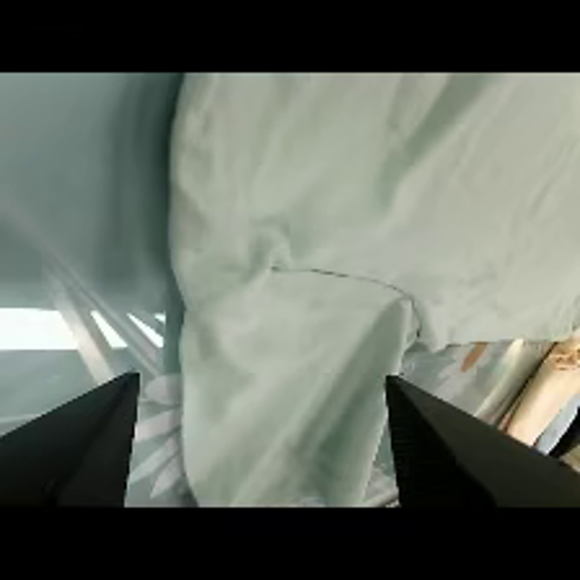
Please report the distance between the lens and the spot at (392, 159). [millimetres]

approx. 266 mm

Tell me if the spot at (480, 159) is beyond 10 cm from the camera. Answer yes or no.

yes

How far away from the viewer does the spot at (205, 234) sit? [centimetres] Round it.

approx. 21 cm

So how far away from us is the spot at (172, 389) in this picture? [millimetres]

approx. 242 mm

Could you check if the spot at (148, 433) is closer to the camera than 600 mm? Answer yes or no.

yes

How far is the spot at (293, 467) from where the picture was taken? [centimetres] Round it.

approx. 37 cm

